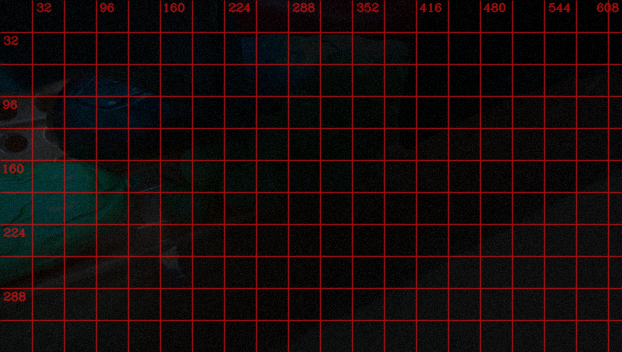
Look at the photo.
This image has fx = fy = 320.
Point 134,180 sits 15.1 cm from the camera.
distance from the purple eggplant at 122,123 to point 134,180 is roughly 3.6 cm
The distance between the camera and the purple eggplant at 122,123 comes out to 12.6 cm.
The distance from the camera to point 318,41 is 15.5 cm.
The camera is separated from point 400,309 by 23.3 cm.
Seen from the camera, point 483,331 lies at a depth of 26.0 cm.
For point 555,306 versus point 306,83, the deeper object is point 555,306.
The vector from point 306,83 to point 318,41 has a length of 2.3 cm.
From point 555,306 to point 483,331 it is 9.2 cm.
